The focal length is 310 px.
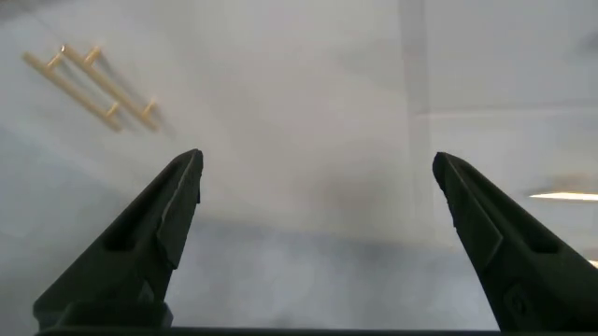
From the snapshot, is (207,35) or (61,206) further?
(61,206)

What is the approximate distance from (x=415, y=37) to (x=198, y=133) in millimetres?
346

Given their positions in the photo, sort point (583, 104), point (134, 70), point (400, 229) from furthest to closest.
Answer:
point (400, 229) → point (134, 70) → point (583, 104)

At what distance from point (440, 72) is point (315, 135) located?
17.6 centimetres

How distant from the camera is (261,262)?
3.087 feet

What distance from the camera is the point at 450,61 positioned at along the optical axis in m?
0.277

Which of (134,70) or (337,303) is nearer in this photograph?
(134,70)

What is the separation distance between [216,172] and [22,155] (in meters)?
0.501

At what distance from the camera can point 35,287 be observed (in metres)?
0.745

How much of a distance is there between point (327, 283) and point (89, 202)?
2.282 ft

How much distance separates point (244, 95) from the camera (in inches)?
15.07

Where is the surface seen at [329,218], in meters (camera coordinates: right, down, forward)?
(0.066, 0.112, 0.662)

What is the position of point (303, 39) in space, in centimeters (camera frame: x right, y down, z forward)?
(0.4, -12.3, 29.4)

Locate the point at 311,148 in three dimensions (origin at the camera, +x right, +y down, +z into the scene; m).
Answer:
(0.019, -0.027, 0.448)

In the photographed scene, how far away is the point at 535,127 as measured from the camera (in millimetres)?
314

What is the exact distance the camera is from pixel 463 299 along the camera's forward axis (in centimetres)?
69.4

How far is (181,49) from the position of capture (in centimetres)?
34.2

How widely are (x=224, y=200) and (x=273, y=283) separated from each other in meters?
0.326

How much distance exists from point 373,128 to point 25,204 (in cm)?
83.2

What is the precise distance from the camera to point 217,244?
40.93 inches

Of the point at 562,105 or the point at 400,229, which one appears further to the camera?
the point at 400,229

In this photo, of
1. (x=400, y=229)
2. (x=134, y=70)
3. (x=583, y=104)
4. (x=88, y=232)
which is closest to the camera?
(x=583, y=104)

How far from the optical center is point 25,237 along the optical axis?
2.377 ft
